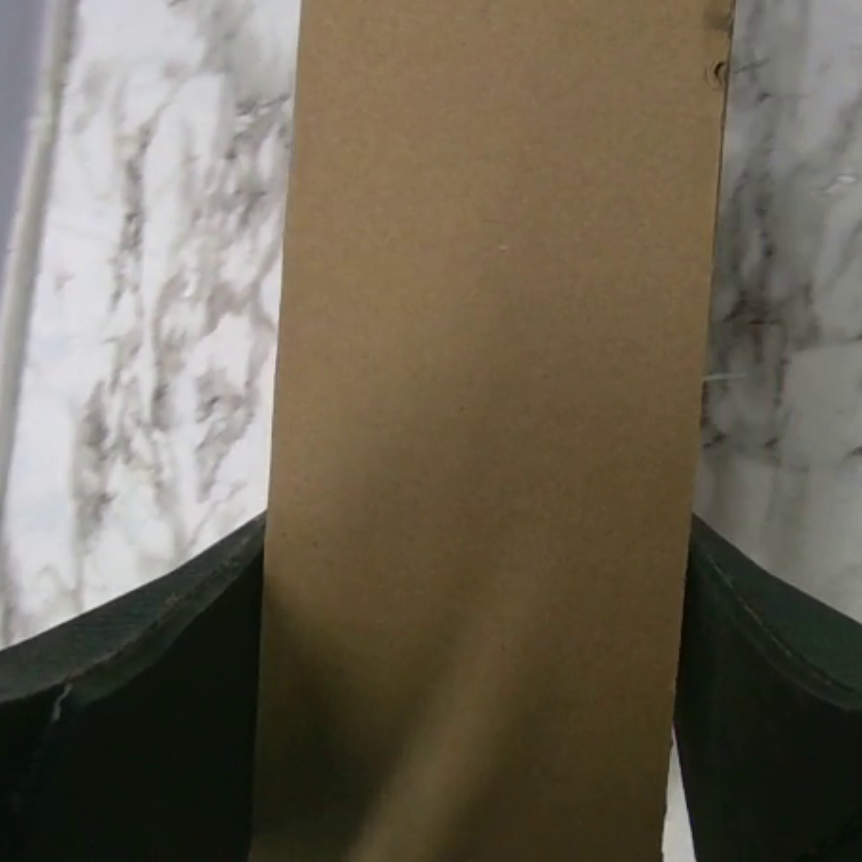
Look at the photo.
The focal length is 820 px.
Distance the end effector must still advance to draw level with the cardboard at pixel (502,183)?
1.4 cm
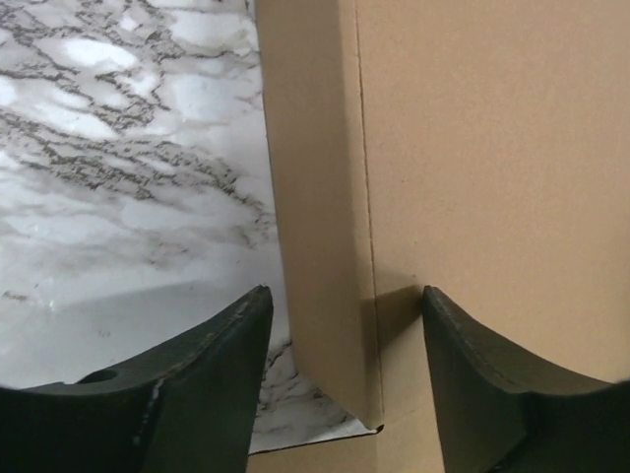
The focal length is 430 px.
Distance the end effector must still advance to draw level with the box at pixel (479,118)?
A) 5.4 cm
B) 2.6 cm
A)
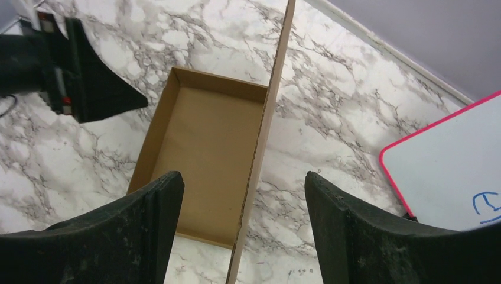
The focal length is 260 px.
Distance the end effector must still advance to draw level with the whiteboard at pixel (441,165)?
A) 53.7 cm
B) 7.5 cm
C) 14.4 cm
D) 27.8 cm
C)
